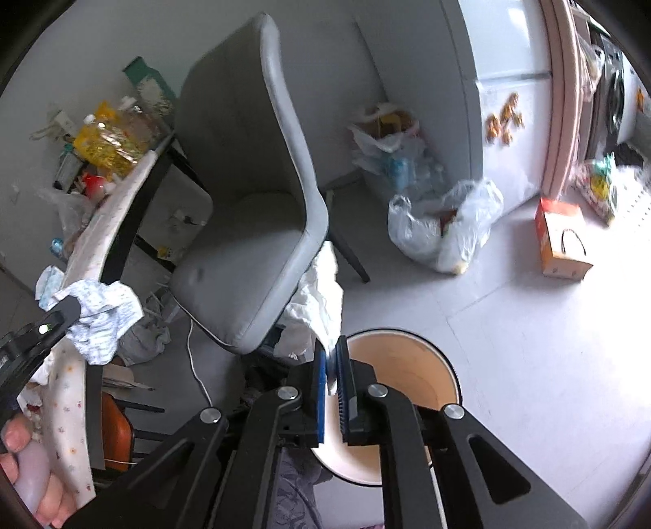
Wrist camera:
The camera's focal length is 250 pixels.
Length of the straight line joining the white tissue seen at [320, 301] and point [171, 333]? [centimetres] Number only.
Answer: 142.9
What is the distance between the camera and the white tissue seen at [320, 301]? [centimetres] Number only.
Answer: 12.6
What's the camera's distance to point [499, 201]? [centimetres] Number only.
Answer: 49.8
Is point [233, 275] more in the foreground than point [396, 244]? Yes or no?
Answer: Yes.
At what distance from the camera does point [116, 230] appear? [centimetres] Number only.
Answer: 26.5
